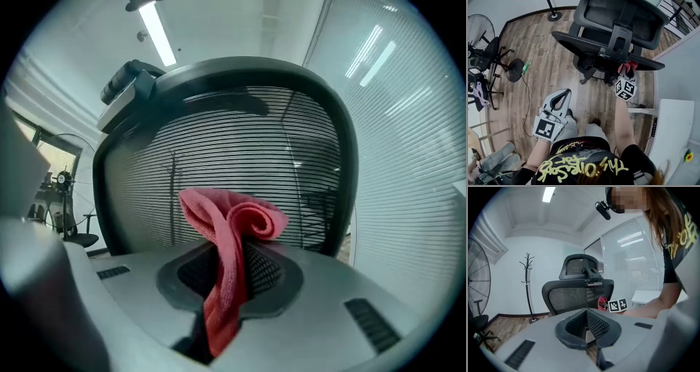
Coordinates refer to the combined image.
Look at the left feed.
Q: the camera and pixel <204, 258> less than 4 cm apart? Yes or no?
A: No
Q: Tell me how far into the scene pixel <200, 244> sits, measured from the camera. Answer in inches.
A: The depth is 3.5 in.
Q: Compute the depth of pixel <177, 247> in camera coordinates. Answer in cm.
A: It's about 7.5 cm away.
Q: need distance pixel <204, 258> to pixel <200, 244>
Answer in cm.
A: Somewhere around 1.4 cm.
